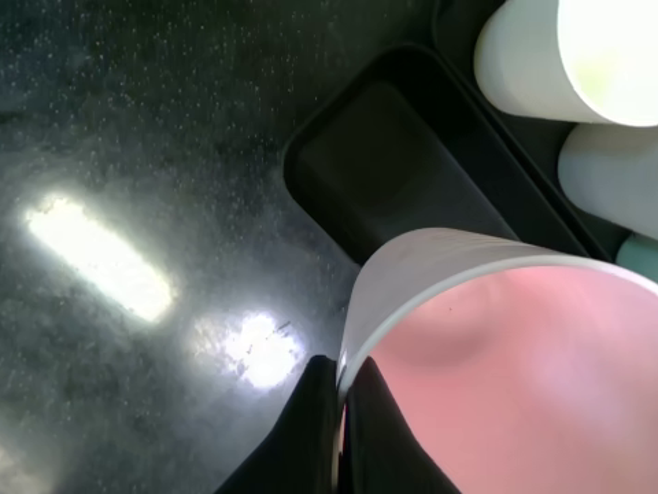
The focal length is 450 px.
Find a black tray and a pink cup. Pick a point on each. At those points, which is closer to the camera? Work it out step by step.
Black tray: pixel (400, 165), depth ≈ 24.4 cm
Pink cup: pixel (553, 365), depth ≈ 13.1 cm
Compare the depths: 13.1 < 24.4
Closer to the camera: pink cup
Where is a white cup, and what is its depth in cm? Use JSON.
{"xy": [587, 61], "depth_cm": 18.3}
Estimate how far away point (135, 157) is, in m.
0.221
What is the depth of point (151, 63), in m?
0.215
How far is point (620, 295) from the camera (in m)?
0.097
